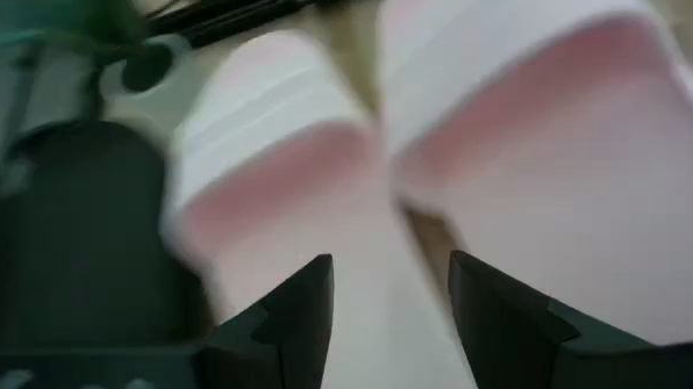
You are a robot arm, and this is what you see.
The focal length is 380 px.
1. What's the range from the camera to the spot at pixel (77, 251)?
roughly 7.1 inches
2. How far away from the viewer does the spot at pixel (455, 271) sit?
roughly 3.8 inches
3. What's the camera's distance to the spot at pixel (158, 369)?
roughly 1.4 inches
4. the spot at pixel (76, 48) or the spot at pixel (547, 252) nearer to camera
the spot at pixel (547, 252)
5. How far from the spot at pixel (547, 252) is the spot at pixel (176, 115)?
roughly 16.2 inches
